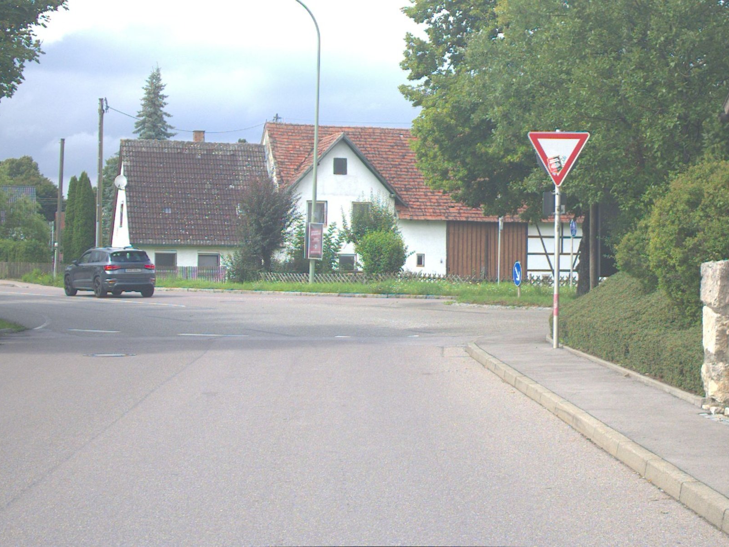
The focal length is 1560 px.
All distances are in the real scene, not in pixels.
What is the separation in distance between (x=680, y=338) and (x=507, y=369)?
4045mm

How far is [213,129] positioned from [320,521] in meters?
71.8

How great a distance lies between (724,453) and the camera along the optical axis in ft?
35.3

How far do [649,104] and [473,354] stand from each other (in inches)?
173

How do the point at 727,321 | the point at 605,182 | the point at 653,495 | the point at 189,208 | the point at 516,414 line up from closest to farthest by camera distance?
the point at 653,495
the point at 727,321
the point at 516,414
the point at 605,182
the point at 189,208

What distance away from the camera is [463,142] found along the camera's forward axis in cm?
3936

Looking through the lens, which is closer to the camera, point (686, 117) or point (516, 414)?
point (516, 414)

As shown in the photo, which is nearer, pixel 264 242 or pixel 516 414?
pixel 516 414

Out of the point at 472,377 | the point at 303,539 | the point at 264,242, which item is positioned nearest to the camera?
the point at 303,539

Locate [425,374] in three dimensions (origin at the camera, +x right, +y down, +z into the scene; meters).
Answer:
(0.76, 1.24, 19.38)

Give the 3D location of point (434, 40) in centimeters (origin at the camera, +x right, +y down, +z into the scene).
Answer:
(179, -588, 3965)

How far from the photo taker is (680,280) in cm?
1604

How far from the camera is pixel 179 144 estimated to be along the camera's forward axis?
78510 mm

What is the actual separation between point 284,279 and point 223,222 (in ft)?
72.6

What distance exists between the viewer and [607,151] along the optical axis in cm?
2172

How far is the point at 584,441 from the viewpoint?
12.6 m

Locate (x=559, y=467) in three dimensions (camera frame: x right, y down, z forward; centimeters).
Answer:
(139, 137, 1114)

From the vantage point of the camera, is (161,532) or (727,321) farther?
(727,321)

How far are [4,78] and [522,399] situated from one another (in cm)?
1259

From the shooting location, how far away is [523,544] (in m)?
8.15

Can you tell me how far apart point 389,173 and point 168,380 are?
59.3 metres

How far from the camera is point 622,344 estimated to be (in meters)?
18.3

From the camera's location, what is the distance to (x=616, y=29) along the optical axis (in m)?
22.9
